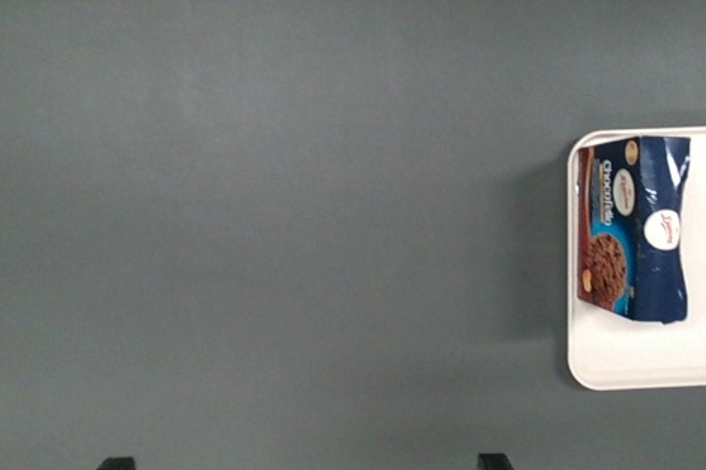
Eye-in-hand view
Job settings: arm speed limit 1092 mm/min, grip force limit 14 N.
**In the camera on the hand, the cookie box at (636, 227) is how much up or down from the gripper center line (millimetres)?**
35 millimetres up.

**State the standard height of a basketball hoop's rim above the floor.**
A standard basketball rim is 10 feet, or about 3.05 metres, above the floor.

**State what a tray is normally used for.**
A tray is normally used for holding or carrying items together.

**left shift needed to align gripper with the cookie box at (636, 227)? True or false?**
False.

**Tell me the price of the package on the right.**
I can't tell its price from the photo.

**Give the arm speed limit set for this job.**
1092 mm/min

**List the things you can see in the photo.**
A blue cookie package on a white tray, a plain grey surface, and two dark gripper tips at the bottom edge.

